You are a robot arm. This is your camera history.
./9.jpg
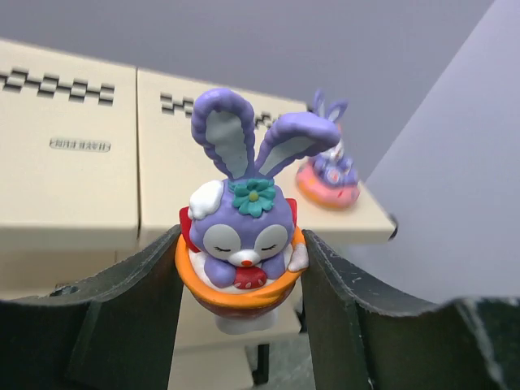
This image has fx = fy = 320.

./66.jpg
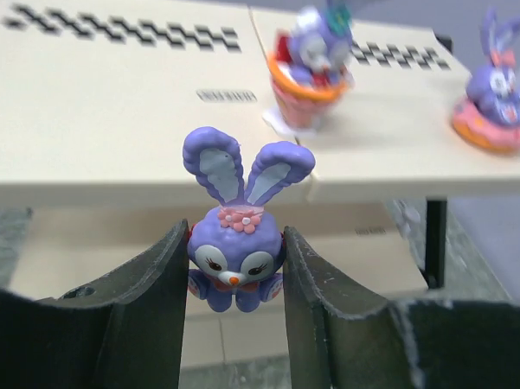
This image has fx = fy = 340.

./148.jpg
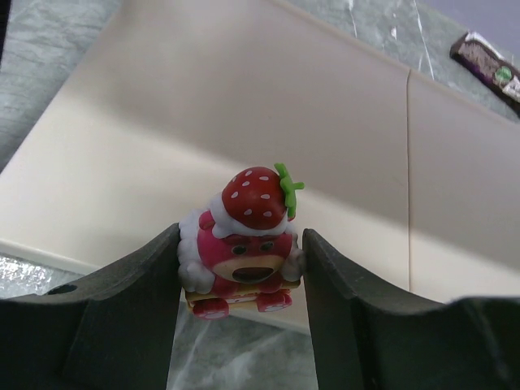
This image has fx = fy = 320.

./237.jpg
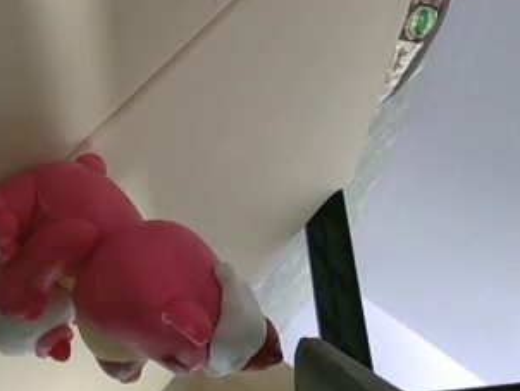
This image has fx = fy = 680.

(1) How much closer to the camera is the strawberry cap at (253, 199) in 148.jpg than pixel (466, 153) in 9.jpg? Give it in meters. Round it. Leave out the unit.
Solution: 0.56
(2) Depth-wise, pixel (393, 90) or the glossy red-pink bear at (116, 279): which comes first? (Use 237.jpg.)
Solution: glossy red-pink bear at (116, 279)
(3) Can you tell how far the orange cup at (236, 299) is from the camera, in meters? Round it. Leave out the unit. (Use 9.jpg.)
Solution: 0.12
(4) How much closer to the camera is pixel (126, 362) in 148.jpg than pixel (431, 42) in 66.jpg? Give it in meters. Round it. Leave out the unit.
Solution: 0.31
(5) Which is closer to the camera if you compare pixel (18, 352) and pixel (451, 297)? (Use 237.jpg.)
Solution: pixel (18, 352)
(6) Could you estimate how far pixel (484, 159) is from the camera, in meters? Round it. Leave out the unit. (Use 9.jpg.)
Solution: 0.63
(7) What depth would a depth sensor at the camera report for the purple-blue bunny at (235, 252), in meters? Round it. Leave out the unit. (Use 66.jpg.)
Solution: 0.12
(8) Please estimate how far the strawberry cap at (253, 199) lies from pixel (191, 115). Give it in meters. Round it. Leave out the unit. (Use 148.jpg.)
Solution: 0.10
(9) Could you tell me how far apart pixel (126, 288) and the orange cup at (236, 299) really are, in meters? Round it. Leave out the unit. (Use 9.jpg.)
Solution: 0.05
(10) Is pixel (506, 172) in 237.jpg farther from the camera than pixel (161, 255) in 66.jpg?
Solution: Yes
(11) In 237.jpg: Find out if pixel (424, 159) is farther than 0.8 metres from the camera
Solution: No
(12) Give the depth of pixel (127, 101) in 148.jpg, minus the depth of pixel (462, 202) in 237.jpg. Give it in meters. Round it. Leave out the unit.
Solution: -0.47
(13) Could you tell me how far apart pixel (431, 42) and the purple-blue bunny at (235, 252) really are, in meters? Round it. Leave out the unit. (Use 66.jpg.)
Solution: 0.40
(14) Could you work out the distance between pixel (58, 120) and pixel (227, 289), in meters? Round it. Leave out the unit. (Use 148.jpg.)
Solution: 0.12
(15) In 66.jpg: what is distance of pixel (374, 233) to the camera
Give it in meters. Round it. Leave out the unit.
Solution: 0.46
